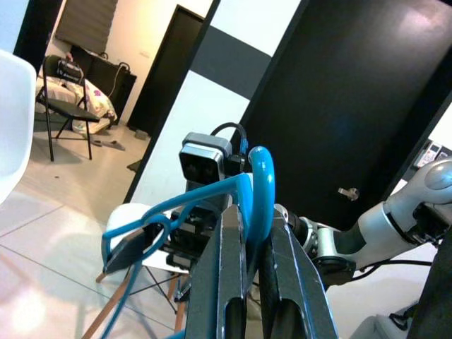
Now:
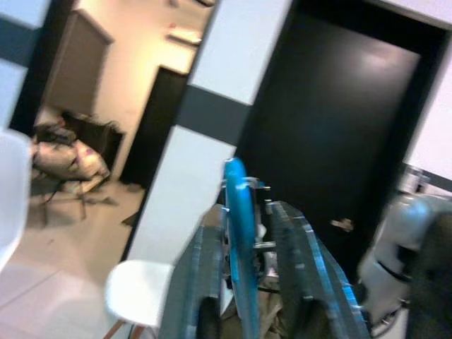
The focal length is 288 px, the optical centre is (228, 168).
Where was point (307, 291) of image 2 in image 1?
on the gripper
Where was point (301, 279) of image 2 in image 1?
on the gripper
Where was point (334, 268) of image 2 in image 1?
on the gripper
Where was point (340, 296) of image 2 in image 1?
on the gripper
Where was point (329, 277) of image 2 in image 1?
on the gripper
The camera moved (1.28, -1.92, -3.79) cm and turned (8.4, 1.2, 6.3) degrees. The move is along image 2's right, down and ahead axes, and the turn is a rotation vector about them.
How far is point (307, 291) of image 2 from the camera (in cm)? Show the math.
Same point in image 1: it moves with the camera, so can't triangulate
Depth by eye ≈ 6.8 cm
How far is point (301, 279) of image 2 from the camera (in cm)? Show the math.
Same point in image 1: it moves with the camera, so can't triangulate
Depth by eye ≈ 7.0 cm
